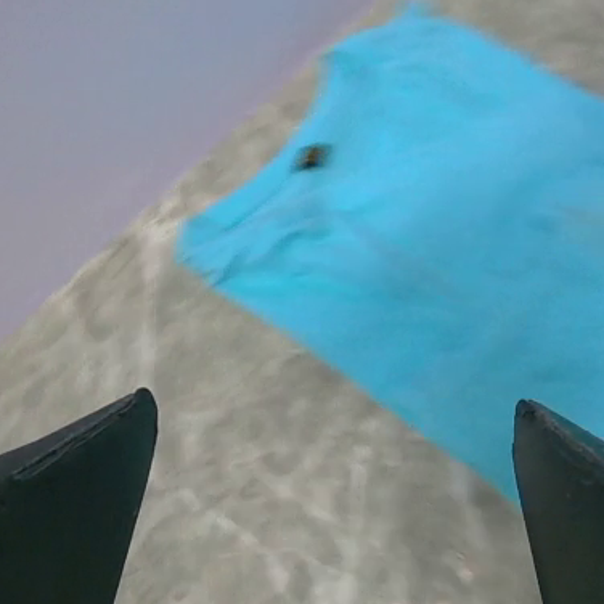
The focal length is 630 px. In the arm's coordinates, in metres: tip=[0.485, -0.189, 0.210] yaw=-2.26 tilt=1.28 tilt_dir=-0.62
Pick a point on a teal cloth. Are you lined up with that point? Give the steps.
Teal cloth: pixel (505, 236)
Spot straight below the gripper: (431, 513)
Offset right in the image ≈ 0.050 m
Offset up in the image ≈ 0.156 m
Image right, in the arm's axes = (cos(yaw), sin(yaw)) = (cos(-2.26), sin(-2.26)) = (-0.636, -0.772)
Image up, in the arm's axes = (-sin(yaw), cos(yaw)) = (0.772, -0.636)
Move = offset right × image right + offset up × image up = 0.050 × (-0.636, -0.772) + 0.156 × (0.772, -0.636) = (0.089, -0.138) m
New position = tip + move = (0.485, -0.189) + (0.089, -0.138) = (0.574, -0.327) m
Distance to move = √(0.089² + (-0.138)²) = 0.164 m
Lined up (within 0.02 m)? 0.164 ≥ 0.02, so no
